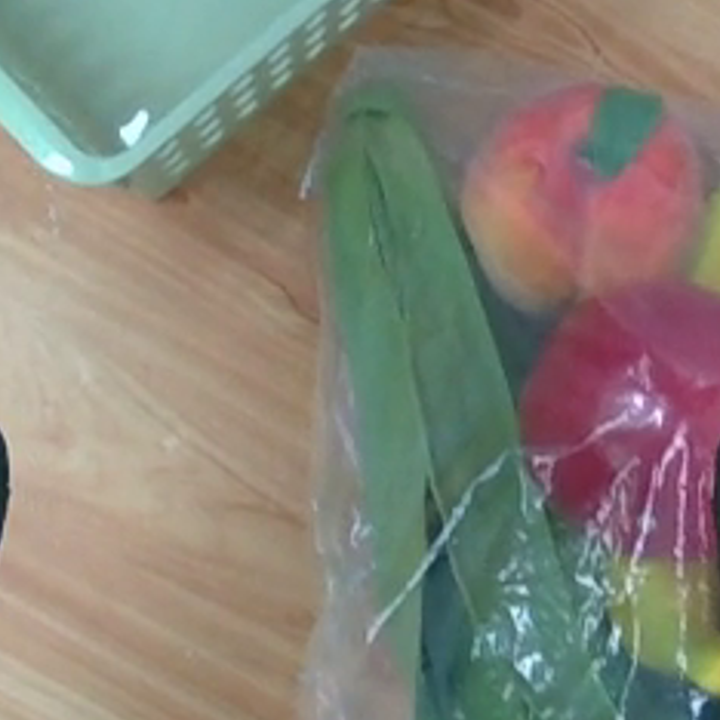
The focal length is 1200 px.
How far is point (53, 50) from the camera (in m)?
0.410
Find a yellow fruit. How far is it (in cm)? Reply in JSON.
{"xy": [672, 620], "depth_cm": 31.2}
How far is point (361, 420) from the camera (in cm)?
35.2
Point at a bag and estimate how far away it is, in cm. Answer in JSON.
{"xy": [583, 278], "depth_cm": 34.7}
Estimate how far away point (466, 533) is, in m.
0.326
